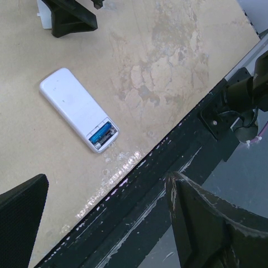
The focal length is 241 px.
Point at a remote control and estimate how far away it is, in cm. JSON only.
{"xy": [77, 109], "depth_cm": 35.4}
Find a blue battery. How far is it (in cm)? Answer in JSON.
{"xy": [101, 133], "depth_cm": 37.0}
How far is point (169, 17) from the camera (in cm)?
49.1
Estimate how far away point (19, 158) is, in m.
0.323
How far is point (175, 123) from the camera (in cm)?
45.1
